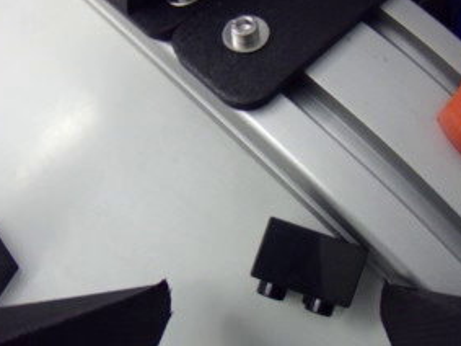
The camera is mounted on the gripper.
- Before I do anything, I need to know how wide the black brick is.
- Maybe 0.019 m.
- Length of the black brick (longest side)?
- Somewhere around 0.032 m.
- How far off is the black brick from whoever took this picture?
- Estimated at 0.110 m.
